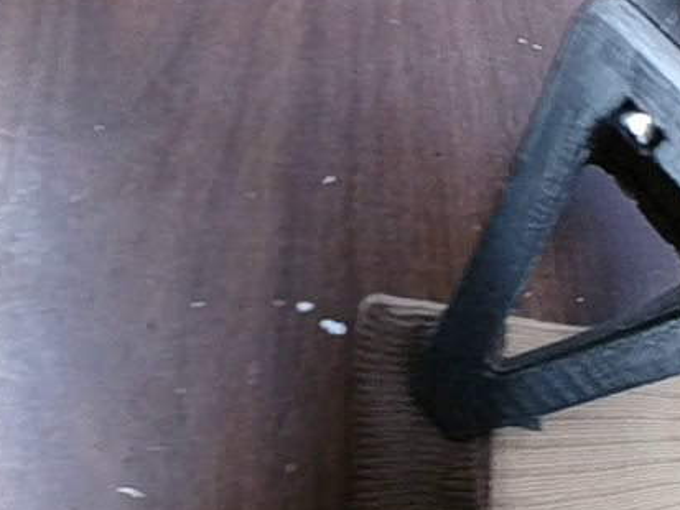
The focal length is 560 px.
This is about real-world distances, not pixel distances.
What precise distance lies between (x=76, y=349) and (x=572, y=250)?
12.1cm

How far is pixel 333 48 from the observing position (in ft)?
0.432

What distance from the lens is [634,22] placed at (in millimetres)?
72

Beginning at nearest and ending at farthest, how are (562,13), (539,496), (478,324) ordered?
(478,324), (539,496), (562,13)

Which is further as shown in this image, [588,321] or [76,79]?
[588,321]

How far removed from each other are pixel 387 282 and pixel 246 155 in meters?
0.041

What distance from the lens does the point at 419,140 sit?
0.435 ft

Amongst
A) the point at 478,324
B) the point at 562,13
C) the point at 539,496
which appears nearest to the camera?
the point at 478,324

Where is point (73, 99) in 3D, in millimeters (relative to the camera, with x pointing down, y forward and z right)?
(-33, 107, -57)

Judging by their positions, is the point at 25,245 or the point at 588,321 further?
the point at 588,321

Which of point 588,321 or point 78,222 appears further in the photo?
point 588,321

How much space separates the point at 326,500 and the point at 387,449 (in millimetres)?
16

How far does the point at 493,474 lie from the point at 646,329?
0.052 metres

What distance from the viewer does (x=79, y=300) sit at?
97 mm

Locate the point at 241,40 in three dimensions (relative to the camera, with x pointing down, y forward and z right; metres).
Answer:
(-0.050, 0.124, -0.024)

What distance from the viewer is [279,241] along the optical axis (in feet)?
0.374

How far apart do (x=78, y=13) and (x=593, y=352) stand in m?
0.128

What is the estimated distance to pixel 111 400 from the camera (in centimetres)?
9.5

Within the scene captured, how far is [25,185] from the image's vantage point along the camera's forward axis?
99mm

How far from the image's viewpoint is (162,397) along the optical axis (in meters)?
0.098

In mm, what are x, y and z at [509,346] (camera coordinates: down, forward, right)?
(21, 125, 39)

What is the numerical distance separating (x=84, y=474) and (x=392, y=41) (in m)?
0.123

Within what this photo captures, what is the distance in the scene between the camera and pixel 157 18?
11.8cm
